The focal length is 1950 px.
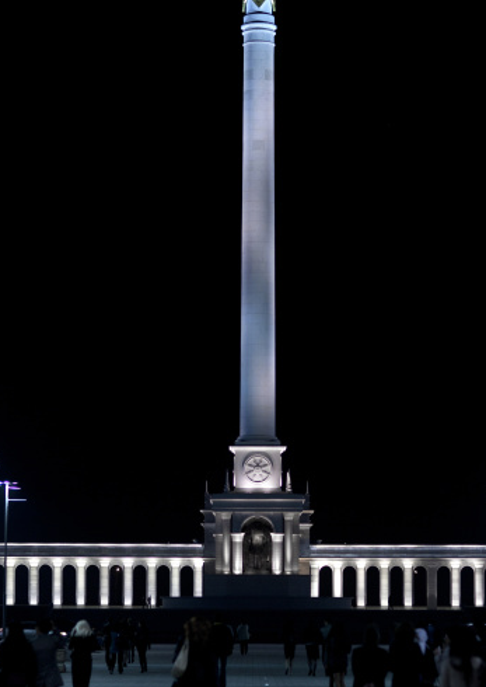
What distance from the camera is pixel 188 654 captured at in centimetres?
3222

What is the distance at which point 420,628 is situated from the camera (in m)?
41.3

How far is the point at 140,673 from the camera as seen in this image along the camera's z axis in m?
61.8

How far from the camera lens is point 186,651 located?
106 ft

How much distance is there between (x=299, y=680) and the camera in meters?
59.3

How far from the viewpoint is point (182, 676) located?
3209cm

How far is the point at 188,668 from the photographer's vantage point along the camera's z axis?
32062mm

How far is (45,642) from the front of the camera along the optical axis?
34.1m

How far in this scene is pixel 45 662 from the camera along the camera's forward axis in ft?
112
